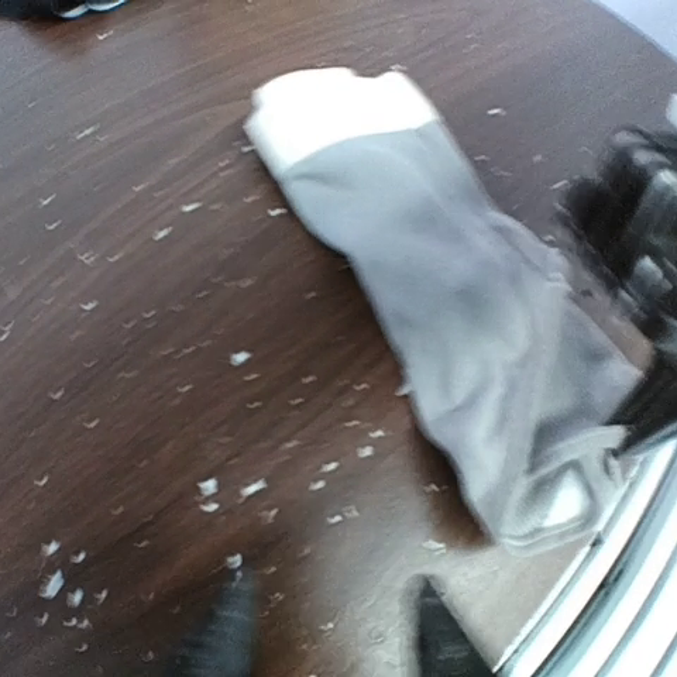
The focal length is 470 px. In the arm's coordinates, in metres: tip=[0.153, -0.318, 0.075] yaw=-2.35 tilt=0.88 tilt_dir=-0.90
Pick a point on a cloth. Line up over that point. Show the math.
Cloth: at (518, 381)
Going straight down, the gripper lands at: (310, 580)
Gap right in the picture ≈ 0.073 m
Gap up in the picture ≈ 0.068 m
Picture right, in the arm's axes = (cos(yaw), sin(yaw)) = (cos(-2.35), sin(-2.35)) = (-0.703, -0.711)
Picture up, in the arm's axes = (-sin(yaw), cos(yaw)) = (0.711, -0.703)
Move = gap right × picture right + gap up × picture up = 0.073 × (-0.703, -0.711) + 0.068 × (0.711, -0.703) = (-0.003, -0.100) m
Target = tip + move = (0.153, -0.318) + (-0.003, -0.100) = (0.150, -0.418) m
Distance to move = √((-0.003)² + (-0.100)²) = 0.100 m
Lined up before the move (within 0.02 m)? 0.100 ≥ 0.02, so no
